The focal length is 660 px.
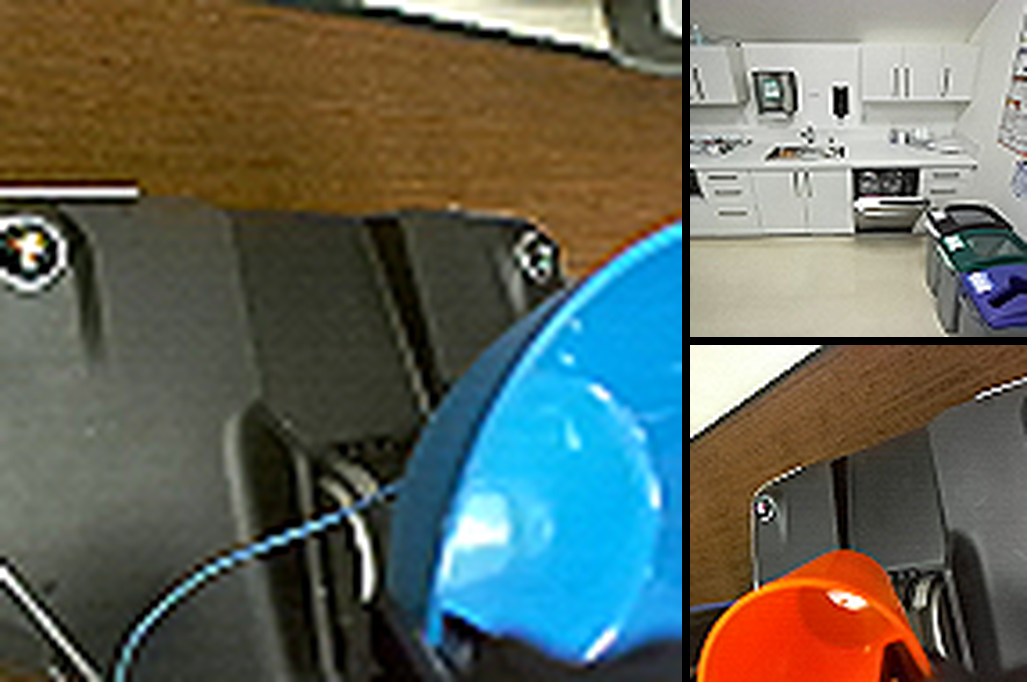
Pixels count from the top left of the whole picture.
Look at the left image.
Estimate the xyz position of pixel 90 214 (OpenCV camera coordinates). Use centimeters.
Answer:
(-19.7, -10.0, 50.3)

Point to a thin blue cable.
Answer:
(221, 561)

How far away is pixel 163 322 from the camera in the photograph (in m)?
0.504

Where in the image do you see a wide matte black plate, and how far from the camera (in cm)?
[134, 417], 47.0 cm

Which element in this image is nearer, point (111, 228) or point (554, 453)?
point (554, 453)

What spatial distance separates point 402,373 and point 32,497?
35.9cm

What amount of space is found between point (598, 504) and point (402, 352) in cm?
45.6

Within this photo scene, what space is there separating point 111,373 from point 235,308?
0.116 metres

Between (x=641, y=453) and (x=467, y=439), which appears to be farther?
(x=641, y=453)

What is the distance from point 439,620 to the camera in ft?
0.426

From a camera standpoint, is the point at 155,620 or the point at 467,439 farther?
the point at 155,620

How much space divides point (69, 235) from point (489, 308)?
424mm

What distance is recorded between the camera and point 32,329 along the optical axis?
45.5 cm

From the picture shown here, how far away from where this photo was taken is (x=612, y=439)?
21.0 centimetres

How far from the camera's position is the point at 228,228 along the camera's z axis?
563mm

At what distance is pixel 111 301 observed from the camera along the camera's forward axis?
490 millimetres

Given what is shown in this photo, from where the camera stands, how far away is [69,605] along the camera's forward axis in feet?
1.346

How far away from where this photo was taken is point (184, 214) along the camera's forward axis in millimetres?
547

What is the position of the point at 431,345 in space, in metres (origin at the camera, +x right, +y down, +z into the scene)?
(0.086, 0.003, 0.646)
